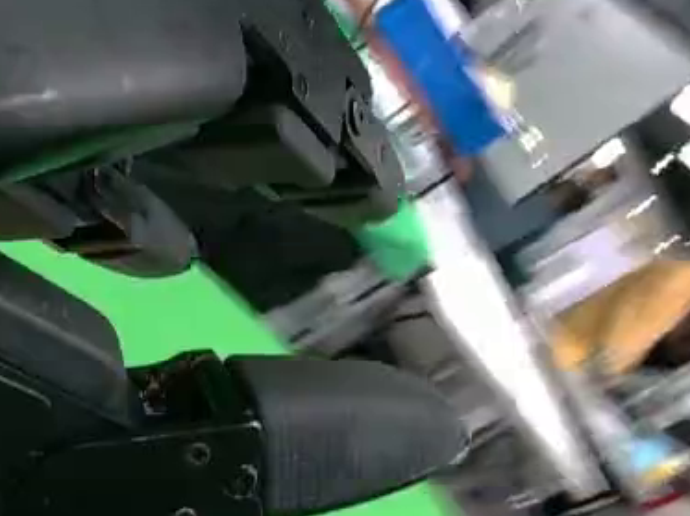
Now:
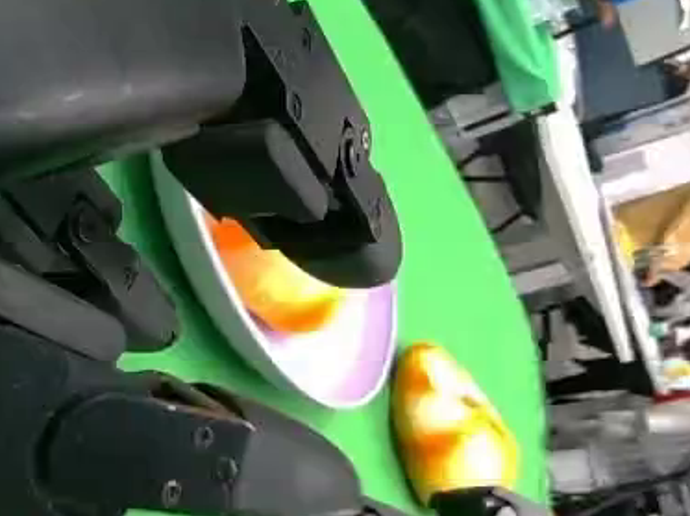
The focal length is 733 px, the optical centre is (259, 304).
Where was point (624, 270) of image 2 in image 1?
[571, 385]
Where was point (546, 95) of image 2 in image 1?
[419, 257]
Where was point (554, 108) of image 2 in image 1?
[431, 268]
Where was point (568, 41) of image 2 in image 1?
[437, 194]
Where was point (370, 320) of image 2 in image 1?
out of view
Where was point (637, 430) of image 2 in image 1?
out of view
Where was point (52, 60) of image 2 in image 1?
on the gripper
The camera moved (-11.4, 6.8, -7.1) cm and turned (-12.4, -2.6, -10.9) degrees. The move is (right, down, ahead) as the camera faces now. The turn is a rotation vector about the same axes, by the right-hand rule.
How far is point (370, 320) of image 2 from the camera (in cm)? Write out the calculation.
In image 1: out of view, so can't triangulate
Depth by eye ≈ 38.5 cm
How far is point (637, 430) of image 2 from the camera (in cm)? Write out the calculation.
In image 1: out of view, so can't triangulate
Depth by eye ≈ 256.5 cm
